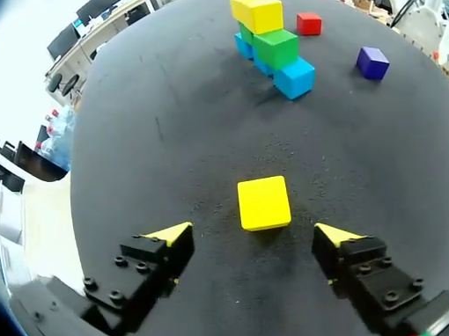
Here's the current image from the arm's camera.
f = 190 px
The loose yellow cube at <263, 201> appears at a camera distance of 113 mm.
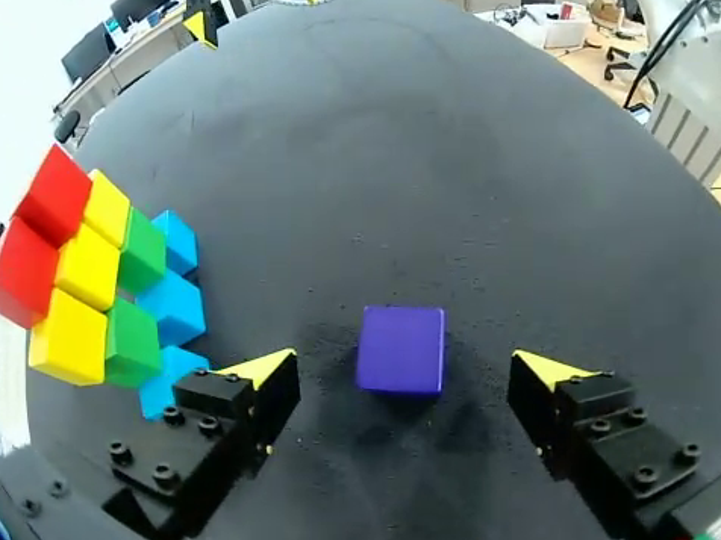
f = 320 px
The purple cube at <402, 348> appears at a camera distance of 104 mm.
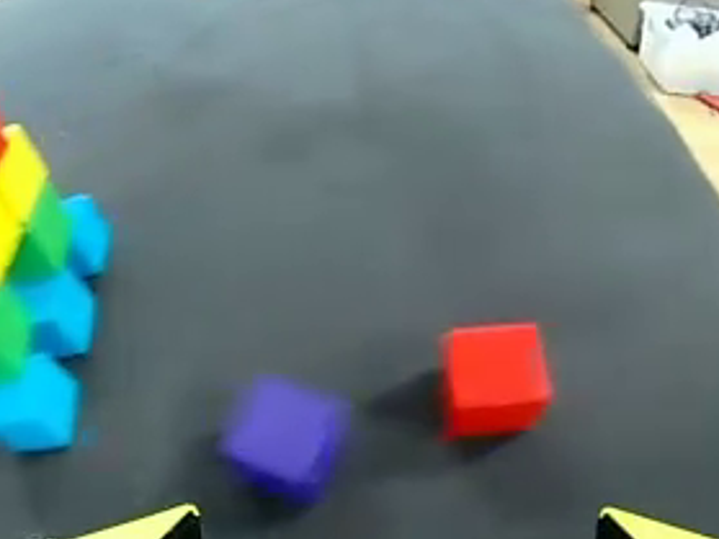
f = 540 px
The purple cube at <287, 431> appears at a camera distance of 166 mm.
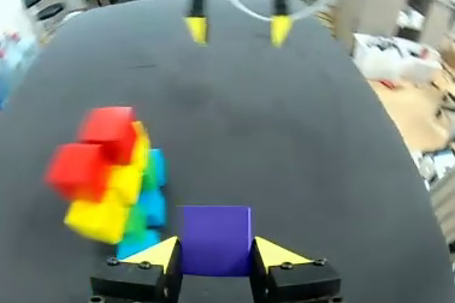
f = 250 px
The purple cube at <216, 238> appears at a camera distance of 102 mm.
